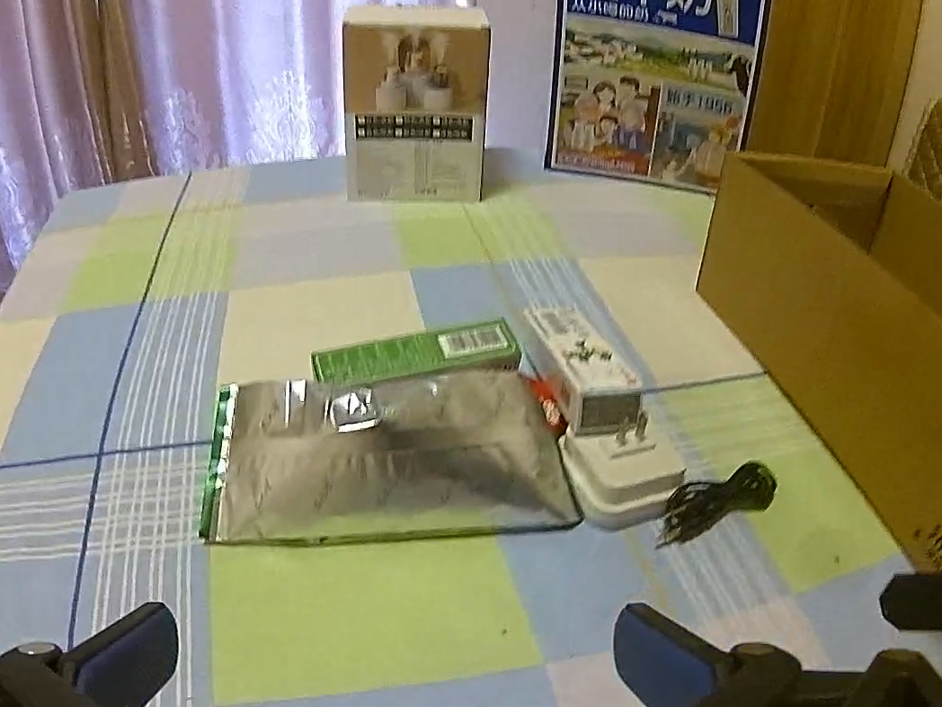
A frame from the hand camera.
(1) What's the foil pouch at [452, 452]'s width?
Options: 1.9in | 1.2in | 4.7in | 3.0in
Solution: 3.0in
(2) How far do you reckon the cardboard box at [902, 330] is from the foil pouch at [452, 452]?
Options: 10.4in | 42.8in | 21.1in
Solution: 10.4in
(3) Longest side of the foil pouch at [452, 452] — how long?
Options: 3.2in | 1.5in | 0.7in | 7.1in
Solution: 7.1in
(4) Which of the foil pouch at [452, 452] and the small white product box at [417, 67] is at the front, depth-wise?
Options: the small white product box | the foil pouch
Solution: the foil pouch
